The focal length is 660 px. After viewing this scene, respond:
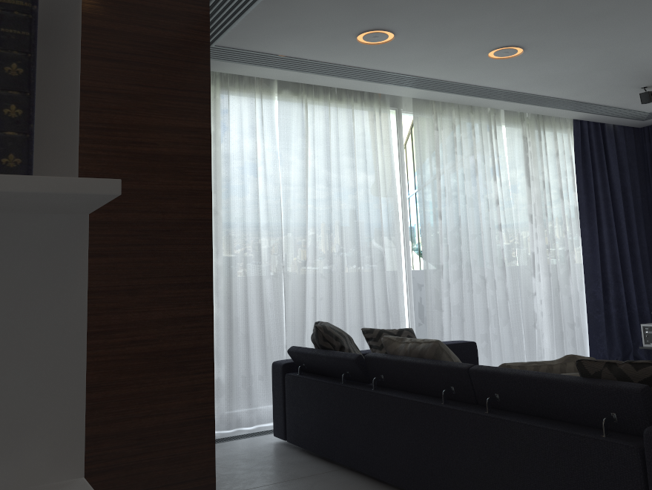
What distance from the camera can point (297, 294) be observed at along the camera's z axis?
16.6 ft

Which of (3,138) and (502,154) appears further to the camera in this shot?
(502,154)

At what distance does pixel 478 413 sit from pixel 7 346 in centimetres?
216

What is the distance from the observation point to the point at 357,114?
5486mm

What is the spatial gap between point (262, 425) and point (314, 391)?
3.78ft

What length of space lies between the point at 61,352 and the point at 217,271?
3.93m

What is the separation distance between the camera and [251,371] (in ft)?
15.8

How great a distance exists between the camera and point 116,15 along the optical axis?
9.22 feet

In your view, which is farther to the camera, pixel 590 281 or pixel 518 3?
pixel 590 281

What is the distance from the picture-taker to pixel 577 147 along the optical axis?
21.9 ft

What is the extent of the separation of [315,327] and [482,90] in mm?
2747

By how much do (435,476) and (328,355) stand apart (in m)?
1.02

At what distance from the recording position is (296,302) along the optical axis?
506 cm

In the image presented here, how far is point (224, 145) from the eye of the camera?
15.8 ft

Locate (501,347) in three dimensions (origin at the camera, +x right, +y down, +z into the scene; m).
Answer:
(1.57, 0.91, 5.94)

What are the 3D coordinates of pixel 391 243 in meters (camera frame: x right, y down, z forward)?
(0.55, -0.01, 5.50)

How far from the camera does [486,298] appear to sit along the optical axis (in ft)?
19.3

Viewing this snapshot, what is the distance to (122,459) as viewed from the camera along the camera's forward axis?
2.73 metres

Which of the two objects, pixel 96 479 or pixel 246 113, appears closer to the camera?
pixel 96 479

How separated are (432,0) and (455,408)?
2225mm

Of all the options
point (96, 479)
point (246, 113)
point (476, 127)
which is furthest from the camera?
point (476, 127)

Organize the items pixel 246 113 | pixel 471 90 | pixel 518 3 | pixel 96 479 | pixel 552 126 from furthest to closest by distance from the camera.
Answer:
pixel 552 126 → pixel 471 90 → pixel 246 113 → pixel 518 3 → pixel 96 479

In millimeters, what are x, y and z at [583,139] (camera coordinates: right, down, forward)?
(2711, -1100, 6748)
